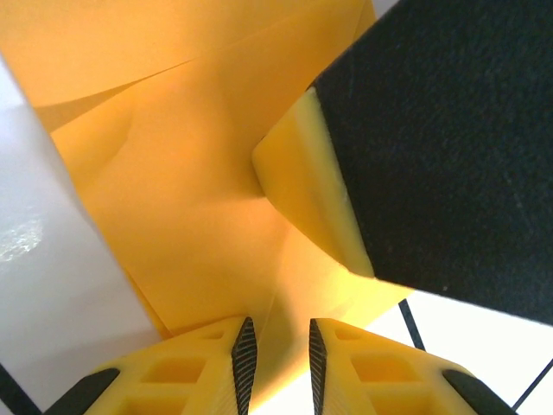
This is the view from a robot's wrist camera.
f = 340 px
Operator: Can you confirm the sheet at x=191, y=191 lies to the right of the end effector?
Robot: No.
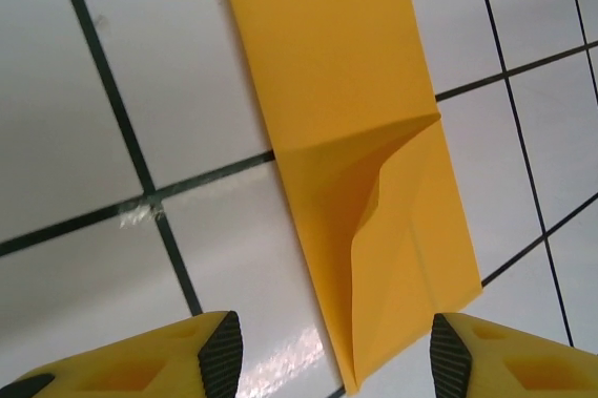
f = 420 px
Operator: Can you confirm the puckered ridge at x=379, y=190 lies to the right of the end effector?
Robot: Yes.
